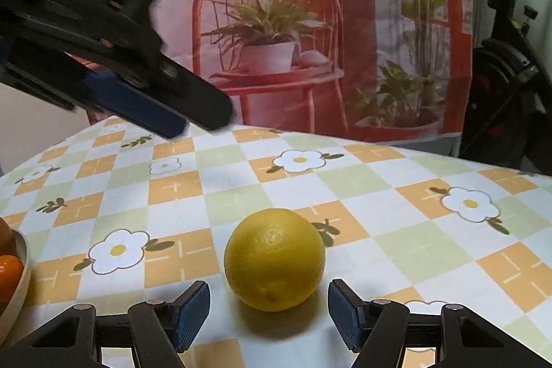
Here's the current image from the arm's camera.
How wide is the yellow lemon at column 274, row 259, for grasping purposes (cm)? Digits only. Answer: 5.4
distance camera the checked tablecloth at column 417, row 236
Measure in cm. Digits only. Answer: 22.8
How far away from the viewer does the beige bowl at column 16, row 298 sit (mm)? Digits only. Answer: 174
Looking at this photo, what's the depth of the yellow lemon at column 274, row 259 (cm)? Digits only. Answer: 15.9
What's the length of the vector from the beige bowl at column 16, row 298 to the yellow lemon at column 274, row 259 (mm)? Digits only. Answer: 182
